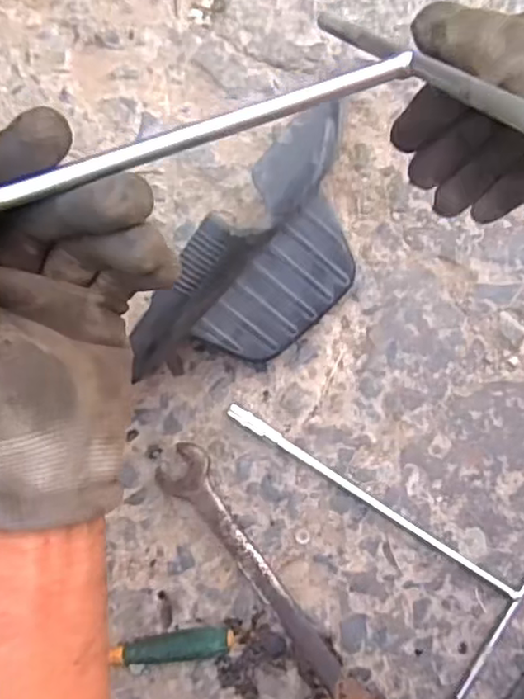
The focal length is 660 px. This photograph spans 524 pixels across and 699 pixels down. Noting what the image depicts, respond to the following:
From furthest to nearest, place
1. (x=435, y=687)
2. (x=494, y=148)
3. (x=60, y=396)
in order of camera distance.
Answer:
(x=435, y=687), (x=494, y=148), (x=60, y=396)

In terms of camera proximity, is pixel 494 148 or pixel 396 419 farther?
pixel 396 419

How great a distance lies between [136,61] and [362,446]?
1.284ft

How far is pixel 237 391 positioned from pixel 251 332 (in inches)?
2.30

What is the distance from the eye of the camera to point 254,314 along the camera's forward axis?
20.71 inches

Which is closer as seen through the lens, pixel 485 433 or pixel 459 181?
pixel 459 181

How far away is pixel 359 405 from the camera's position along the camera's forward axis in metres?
0.546

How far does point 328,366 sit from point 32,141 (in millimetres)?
353

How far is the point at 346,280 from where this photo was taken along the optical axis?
538 millimetres

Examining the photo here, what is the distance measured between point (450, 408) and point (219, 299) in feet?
0.684

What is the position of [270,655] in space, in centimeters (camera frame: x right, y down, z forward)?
(0.7, 24.7, 51.5)

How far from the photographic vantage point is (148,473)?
0.549 meters

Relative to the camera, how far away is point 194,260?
450mm

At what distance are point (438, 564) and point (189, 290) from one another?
29.4cm

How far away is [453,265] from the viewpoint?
0.562m

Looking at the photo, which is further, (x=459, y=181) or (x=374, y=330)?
(x=374, y=330)

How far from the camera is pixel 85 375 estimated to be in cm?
27.4

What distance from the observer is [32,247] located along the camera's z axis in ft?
0.915

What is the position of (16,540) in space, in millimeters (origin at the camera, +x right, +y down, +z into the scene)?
(-93, 74, 260)

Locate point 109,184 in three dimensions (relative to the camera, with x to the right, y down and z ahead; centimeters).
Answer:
(-5.4, -5.8, 25.2)

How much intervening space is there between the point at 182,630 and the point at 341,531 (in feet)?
0.489

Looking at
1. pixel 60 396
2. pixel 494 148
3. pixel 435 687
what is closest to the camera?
pixel 60 396

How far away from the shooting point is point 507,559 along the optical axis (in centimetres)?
51.2
